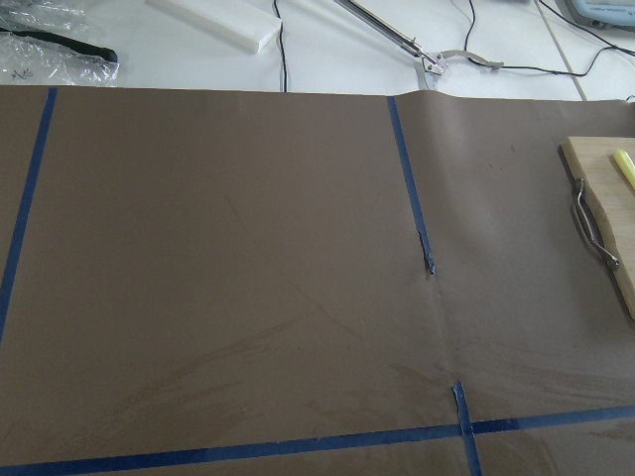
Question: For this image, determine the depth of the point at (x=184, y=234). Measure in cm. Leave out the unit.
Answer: 46.0

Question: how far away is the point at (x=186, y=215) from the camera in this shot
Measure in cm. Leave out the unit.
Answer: 47.0

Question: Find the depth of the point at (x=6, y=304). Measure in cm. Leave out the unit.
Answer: 40.4

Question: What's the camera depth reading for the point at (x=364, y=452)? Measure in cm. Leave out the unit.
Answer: 38.8

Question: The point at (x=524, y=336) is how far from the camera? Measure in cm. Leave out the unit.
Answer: 45.9

